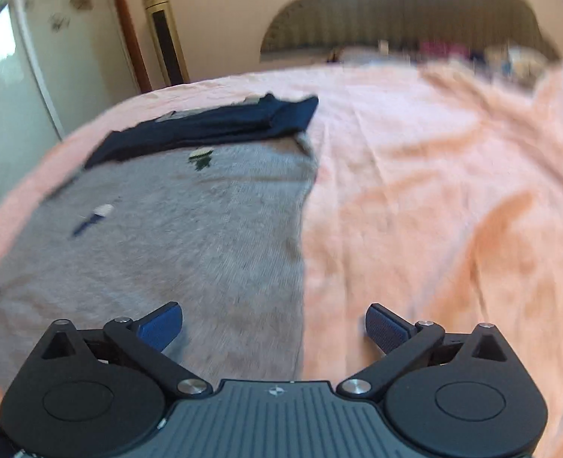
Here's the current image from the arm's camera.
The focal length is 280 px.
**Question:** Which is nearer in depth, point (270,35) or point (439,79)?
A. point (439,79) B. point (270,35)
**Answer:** A

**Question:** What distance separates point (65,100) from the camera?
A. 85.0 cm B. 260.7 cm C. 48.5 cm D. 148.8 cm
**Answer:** A

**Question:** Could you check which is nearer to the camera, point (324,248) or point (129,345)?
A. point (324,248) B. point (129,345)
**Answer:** B

